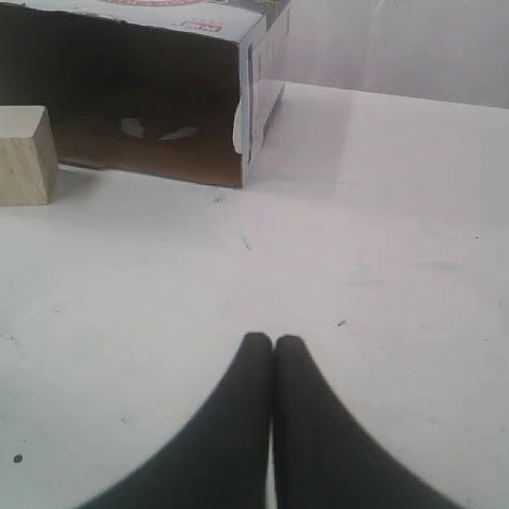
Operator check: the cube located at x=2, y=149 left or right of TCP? In the photo, the cube located at x=2, y=149 is found to the left of the gripper.
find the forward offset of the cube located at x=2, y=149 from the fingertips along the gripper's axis The approach depth from the fingertips to the cube located at x=2, y=149 is about 11.8 in.
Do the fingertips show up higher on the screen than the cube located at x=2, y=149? No.
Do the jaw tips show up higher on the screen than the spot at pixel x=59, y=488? Yes.
